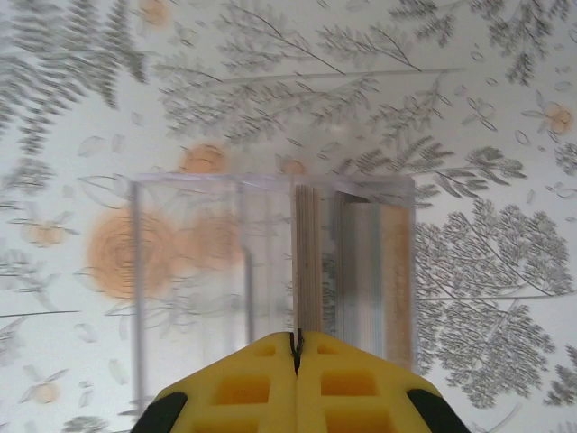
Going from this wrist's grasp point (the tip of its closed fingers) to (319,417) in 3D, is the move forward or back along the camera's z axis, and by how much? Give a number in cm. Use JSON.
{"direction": "back", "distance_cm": 3.8}

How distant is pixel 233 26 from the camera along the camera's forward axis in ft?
0.58

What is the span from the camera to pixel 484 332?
0.18 metres

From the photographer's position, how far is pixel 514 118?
7.32 inches

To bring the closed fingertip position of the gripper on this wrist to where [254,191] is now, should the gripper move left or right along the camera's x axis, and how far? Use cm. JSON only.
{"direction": "left", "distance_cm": 1.9}

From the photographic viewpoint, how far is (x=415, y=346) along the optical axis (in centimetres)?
18.1

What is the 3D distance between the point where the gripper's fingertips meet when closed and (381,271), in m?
0.09

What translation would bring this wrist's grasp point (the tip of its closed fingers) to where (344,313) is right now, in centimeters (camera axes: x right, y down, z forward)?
(2.5, 1.1, 7.7)

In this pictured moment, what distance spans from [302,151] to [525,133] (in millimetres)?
120

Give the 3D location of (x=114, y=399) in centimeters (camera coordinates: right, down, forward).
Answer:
(-8.7, 9.0, 17.0)

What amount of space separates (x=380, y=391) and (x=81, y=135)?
176 millimetres

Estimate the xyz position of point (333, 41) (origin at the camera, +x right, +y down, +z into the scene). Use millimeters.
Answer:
(22, -90, 180)

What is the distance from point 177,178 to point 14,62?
96 millimetres

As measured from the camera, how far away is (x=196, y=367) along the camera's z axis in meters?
0.17

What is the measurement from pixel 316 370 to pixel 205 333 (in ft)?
0.39

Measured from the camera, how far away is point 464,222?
18.3 centimetres

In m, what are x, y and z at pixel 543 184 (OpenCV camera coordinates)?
(0.135, -0.017, 0.187)

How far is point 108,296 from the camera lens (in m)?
0.17

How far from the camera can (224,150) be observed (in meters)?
0.18

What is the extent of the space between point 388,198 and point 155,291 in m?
0.13

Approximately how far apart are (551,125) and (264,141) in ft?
0.51

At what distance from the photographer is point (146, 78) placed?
0.17m
